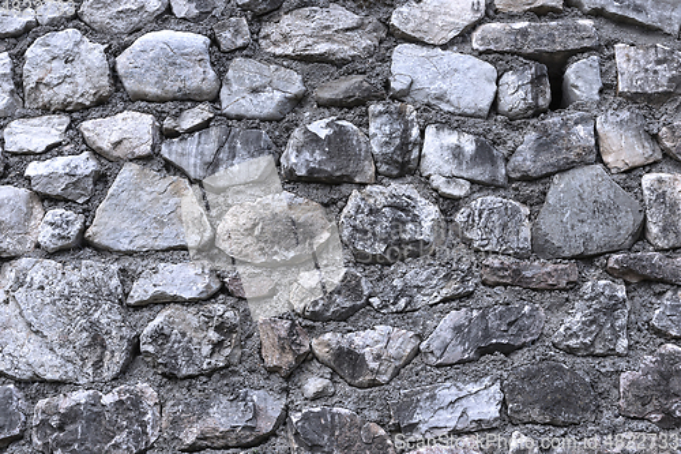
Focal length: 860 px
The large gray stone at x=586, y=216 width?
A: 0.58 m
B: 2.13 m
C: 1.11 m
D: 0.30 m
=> D
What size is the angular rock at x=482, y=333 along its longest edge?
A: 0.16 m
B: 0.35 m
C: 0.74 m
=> B
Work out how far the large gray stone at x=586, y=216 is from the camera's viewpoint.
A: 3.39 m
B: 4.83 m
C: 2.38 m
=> C
